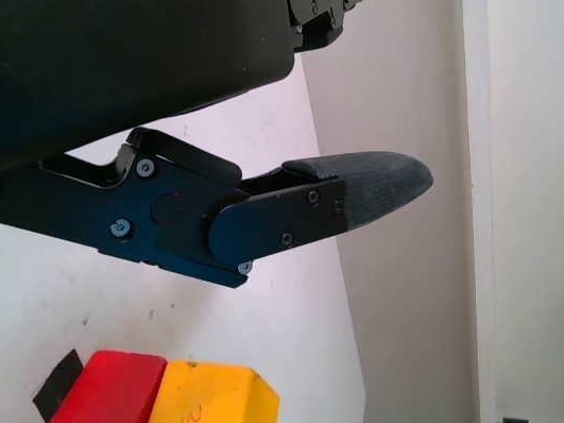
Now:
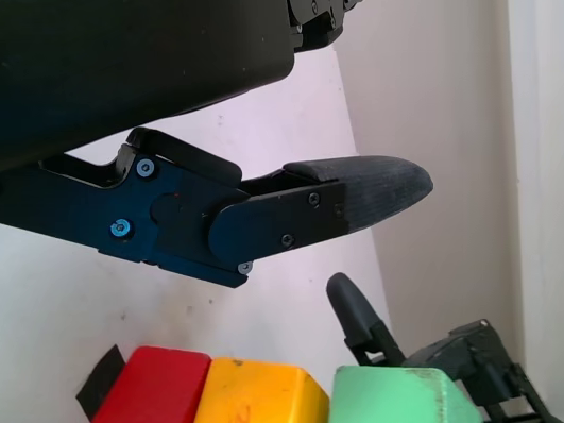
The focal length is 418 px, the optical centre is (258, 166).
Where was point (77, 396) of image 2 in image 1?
[33, 400]
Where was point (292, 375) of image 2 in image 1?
[242, 375]
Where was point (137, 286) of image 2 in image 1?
[97, 291]
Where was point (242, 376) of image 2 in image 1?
[196, 377]
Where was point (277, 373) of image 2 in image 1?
[228, 374]
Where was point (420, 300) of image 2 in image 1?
[380, 301]
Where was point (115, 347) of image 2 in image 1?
[73, 351]
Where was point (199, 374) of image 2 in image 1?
[154, 376]
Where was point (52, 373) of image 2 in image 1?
[9, 378]
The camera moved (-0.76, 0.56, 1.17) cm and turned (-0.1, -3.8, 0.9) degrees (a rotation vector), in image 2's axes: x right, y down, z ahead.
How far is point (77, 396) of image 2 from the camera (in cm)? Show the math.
In image 1: (33, 400)
Lens distortion: small
Without the rotation = (33, 400) rotated by (0.1, 3.8, -0.9) degrees = (71, 395)
Shift in x = 71 − 77 = -6 px, too small to triangulate
Depth by eye ≈ 18.1 cm
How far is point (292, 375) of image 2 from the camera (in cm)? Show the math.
In image 1: (242, 375)
Lens distortion: small
Without the rotation = (242, 375) rotated by (0.1, 3.8, -0.9) degrees = (273, 374)
Shift in x = 273 − 292 = -19 px
Pixels from centre = 273 − 258 = 15 px
Depth = (focal length × move right − pixels from centre × move ahead) / shift = (418 × (-0.76) − 15 × 1.17) / (-19) = (-317.68 − 17.55) / (-19) = -335.23 / (-19) = 17.6 cm
